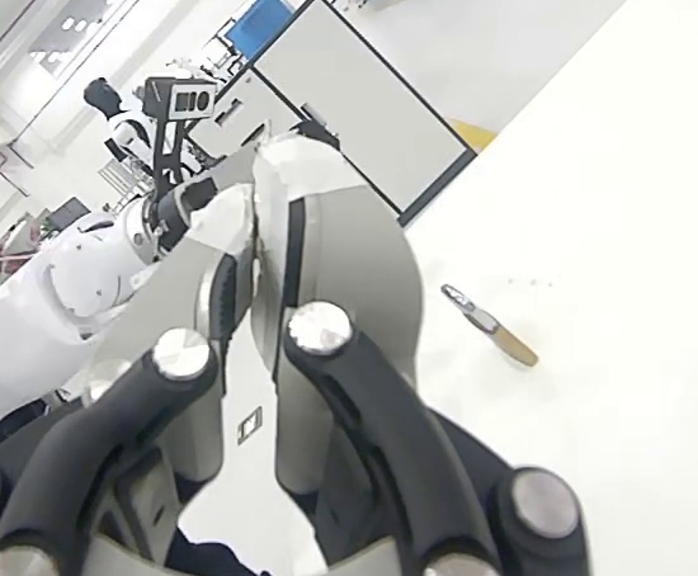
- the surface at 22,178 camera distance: 5.39 m
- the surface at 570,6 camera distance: 2.77 m
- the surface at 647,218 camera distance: 0.42 m
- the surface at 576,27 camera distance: 2.58 m
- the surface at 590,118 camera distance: 0.55 m
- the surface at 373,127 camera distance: 2.30 m
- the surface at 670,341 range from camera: 0.35 m
